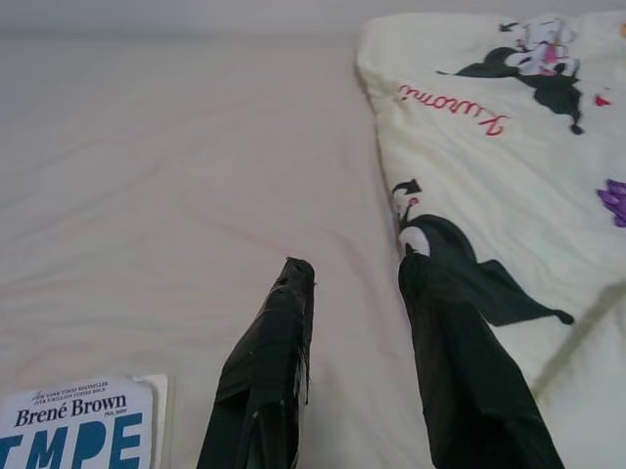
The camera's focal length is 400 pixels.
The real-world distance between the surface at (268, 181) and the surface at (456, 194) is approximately 5.8 in.
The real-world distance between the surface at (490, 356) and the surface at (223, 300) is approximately 8.7 in.
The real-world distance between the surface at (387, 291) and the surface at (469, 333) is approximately 7.9 in.
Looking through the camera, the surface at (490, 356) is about 2.6 in away.
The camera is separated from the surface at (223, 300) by 10.4 in.
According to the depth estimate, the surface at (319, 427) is 8.7 in from the camera.
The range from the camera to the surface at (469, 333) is 2.8 in.
